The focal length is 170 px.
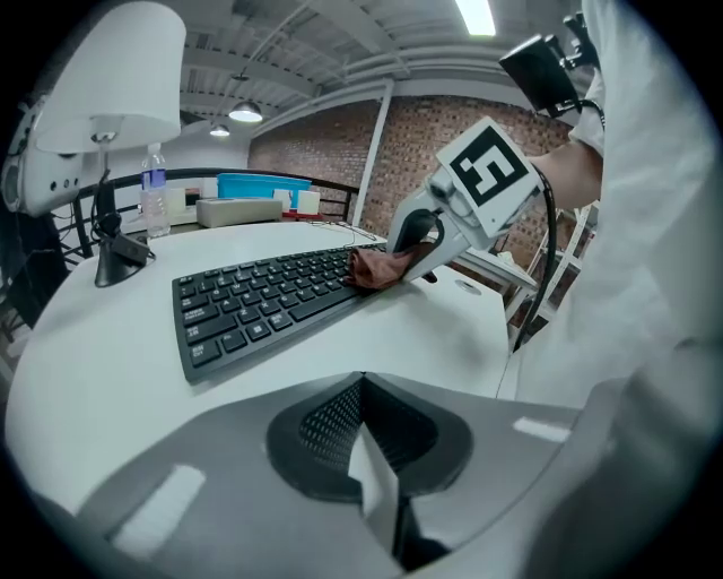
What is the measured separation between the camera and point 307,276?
7.83 inches

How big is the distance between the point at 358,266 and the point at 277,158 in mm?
4877

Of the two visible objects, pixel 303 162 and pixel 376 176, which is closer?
pixel 376 176

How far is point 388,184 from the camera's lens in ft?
6.616

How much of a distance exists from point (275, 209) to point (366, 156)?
2.315 meters

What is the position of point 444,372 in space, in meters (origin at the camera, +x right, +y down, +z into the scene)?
(0.076, 0.077, 0.140)

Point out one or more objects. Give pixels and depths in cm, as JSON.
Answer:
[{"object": "keyboard", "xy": [261, 300], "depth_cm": 14.2}, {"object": "cloth", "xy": [379, 268], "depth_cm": 18.8}]

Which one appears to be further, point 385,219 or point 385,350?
point 385,219

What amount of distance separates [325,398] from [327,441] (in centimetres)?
2.1

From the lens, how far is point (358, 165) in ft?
7.203

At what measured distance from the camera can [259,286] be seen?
0.507 feet

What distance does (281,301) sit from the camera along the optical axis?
0.148 meters

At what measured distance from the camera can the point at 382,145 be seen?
1871 millimetres

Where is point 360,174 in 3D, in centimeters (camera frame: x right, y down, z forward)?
(-1.9, -167.7, 222.4)

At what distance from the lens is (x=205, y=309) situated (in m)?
0.111

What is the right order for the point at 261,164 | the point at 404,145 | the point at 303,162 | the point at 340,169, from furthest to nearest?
the point at 261,164
the point at 303,162
the point at 340,169
the point at 404,145

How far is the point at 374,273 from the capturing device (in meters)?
0.181

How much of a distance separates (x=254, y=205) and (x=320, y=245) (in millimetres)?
275
